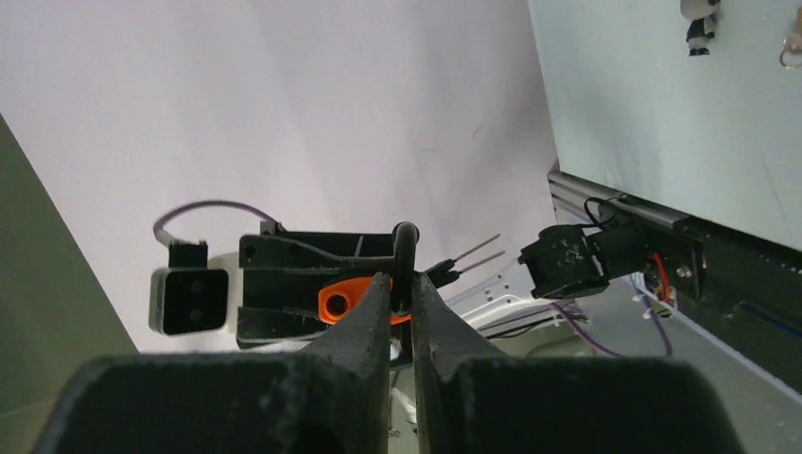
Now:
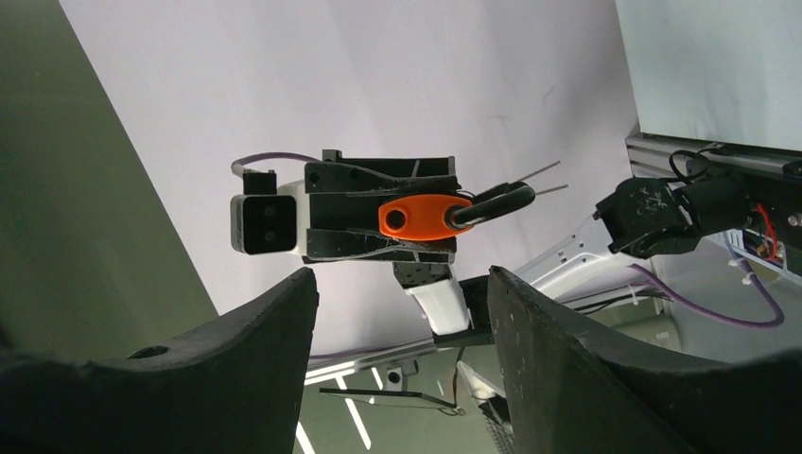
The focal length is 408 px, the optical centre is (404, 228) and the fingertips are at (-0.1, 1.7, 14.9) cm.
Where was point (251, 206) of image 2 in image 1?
[175, 282]
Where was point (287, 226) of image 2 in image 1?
[217, 303]
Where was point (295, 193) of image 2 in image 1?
[228, 267]
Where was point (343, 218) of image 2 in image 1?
[280, 295]
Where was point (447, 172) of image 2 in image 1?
[392, 252]
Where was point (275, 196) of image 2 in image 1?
[205, 270]
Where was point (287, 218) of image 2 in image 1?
[217, 294]
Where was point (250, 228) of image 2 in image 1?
[172, 306]
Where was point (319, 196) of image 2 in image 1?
[254, 271]
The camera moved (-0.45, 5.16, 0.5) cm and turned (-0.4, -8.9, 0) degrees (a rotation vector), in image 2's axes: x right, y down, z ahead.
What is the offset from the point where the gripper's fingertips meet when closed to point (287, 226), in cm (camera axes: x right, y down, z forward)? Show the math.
Match in image 1: (217, 303)
Lens distortion: small
Without the rotation = (217, 303) rotated by (0.4, 8.9, 0) degrees = (289, 296)
Parallax in y = 296 − 226 = 70 px
Pixels from centre = 296 − 228 = 68 px
Depth = (focal length × move down − pixels from centre × move ahead) / parallax = (408 × 5.16 − 68 × 0.5) / 70 = (2105.28 − 34) / 70 = 2071.28 / 70 = 29.6 cm
Right of the camera = (x − centre x) × depth / focal length = (287 − 404) × 29.6 / 408 = -8.5 cm
Down from the camera = (y − centre y) × depth / focal length = (226 − 228) × 29.6 / 408 = -0.1 cm
Offset = (right, down, depth) − fingertips = (-8.5, -0.1, 29.6) − (-0.1, 1.7, 14.9) = (-8.4, -1.8, 14.7) cm
Is that point where the fingertips would close? no
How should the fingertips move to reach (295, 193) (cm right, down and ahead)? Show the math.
Match in image 1: (228, 267)
Lens distortion: small
Without the rotation = (228, 267) rotated by (0.4, 8.9, 0) degrees = (299, 262)
Parallax in y = 262 − 193 = 69 px
Pixels from centre = 262 − 228 = 34 px
Depth = (focal length × move down − pixels from centre × move ahead) / parallax = (408 × 5.16 − 34 × 0.5) / 69 = (2105.28 − 17) / 69 = 2088.28 / 69 = 30.3 cm
Right of the camera = (x − centre x) × depth / focal length = (295 − 404) × 30.3 / 408 = -8.1 cm
Down from the camera = (y − centre y) × depth / focal length = (193 − 228) × 30.3 / 408 = -2.6 cm
Offset = (right, down, depth) − fingertips = (-8.1, -2.6, 30.3) − (-0.1, 1.7, 14.9) = (-8.0, -4.3, 15.4) cm
Is that point where the fingertips would close? no
